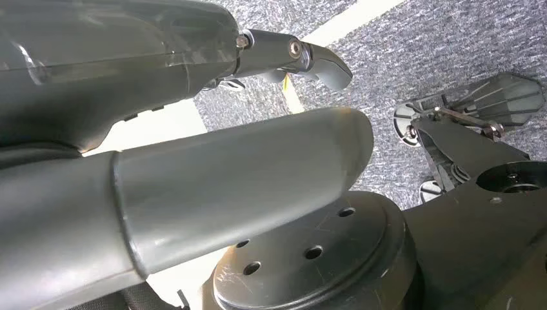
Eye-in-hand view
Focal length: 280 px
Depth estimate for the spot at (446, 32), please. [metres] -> About 0.42 metres.
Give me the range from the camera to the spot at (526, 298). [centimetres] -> About 13 centimetres.
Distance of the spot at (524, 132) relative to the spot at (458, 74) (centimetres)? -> About 13 centimetres.
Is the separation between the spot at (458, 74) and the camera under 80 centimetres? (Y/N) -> Y.
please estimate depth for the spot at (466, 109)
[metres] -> About 0.45 metres.
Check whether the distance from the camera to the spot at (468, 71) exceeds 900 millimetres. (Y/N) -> N.
